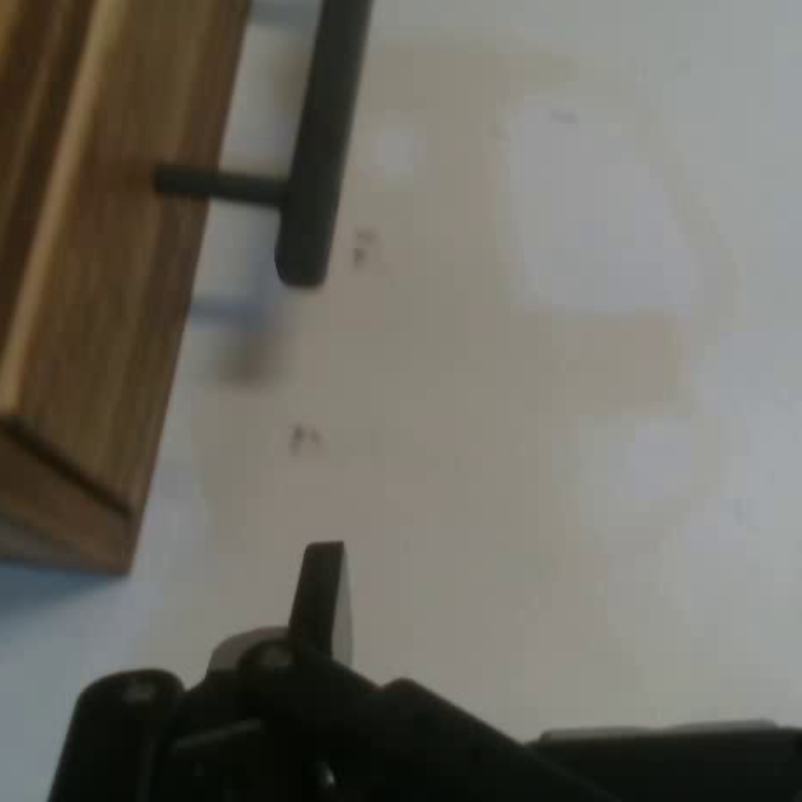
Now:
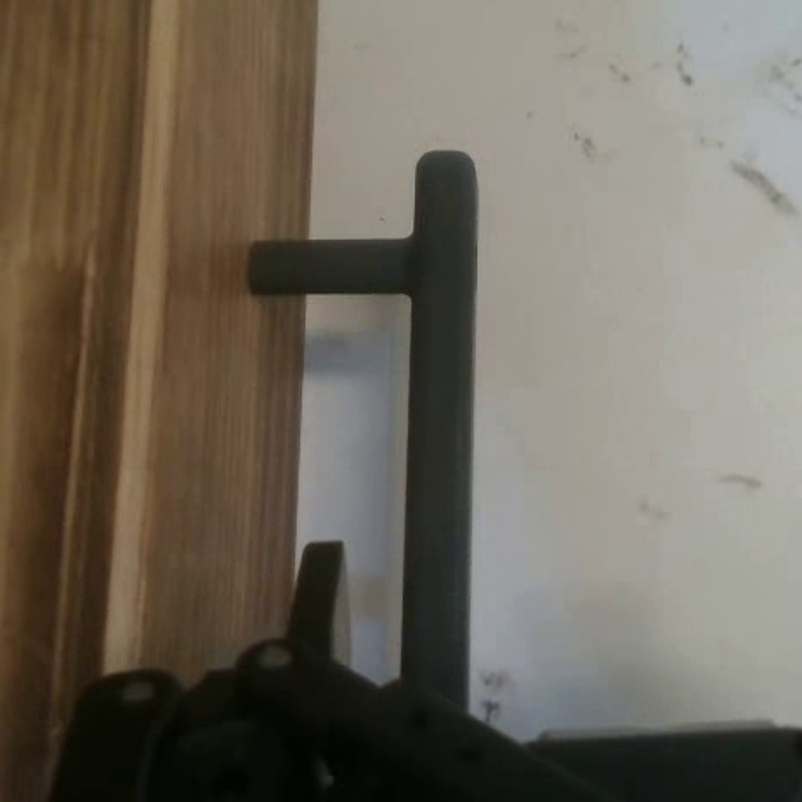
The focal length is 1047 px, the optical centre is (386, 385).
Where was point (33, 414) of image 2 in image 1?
out of view
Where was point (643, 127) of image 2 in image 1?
out of view
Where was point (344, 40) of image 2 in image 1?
out of view
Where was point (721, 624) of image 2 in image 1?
[541, 210]
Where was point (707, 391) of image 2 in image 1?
[551, 63]
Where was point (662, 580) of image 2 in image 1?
[503, 180]
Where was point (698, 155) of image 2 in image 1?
out of view
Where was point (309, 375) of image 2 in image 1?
[257, 25]
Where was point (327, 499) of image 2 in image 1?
[258, 107]
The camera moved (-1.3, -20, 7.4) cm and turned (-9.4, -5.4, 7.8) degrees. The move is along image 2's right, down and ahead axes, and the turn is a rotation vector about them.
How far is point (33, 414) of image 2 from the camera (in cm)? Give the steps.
Match in image 1: out of view, so can't triangulate
Depth: about 18.6 cm
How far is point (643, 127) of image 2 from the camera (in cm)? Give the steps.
Match in image 1: out of view, so can't triangulate
Depth: about 31.7 cm
